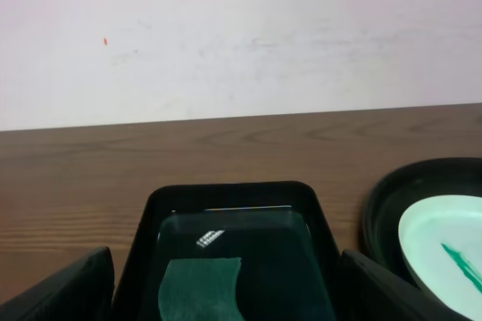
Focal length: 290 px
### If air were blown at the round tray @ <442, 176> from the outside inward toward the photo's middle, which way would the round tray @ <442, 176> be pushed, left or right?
left

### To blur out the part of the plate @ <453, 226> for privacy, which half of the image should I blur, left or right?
right

